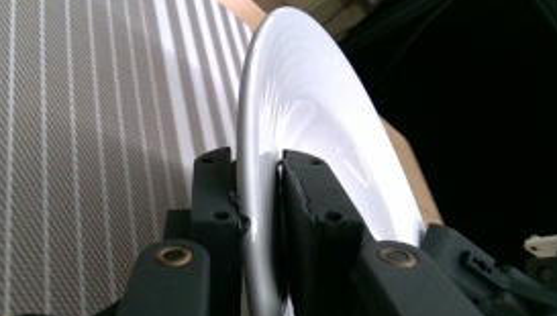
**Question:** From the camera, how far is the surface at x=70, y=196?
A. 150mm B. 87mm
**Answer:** A. 150mm

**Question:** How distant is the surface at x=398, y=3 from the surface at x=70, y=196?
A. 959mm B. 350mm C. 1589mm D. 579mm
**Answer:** C. 1589mm

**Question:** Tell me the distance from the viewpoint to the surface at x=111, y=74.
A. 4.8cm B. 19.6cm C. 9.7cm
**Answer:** B. 19.6cm

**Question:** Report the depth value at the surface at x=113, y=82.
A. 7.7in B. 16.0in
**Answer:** A. 7.7in

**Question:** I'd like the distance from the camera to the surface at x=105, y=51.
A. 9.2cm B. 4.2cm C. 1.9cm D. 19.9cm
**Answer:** D. 19.9cm

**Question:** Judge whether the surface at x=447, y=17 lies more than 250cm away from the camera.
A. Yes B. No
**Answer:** B. No

